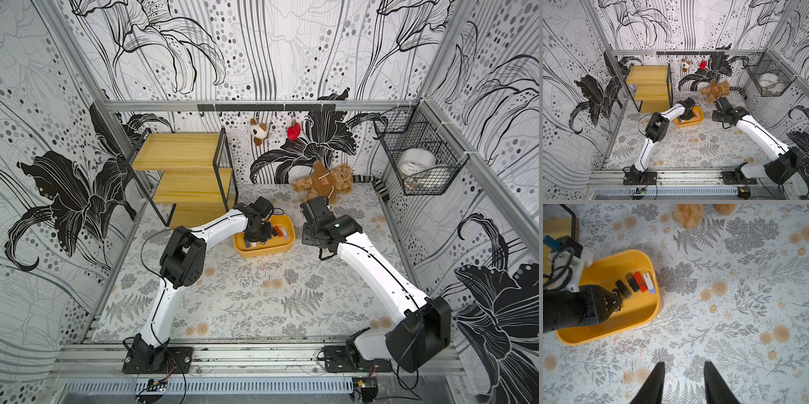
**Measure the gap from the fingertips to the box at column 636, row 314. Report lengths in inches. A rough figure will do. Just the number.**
10

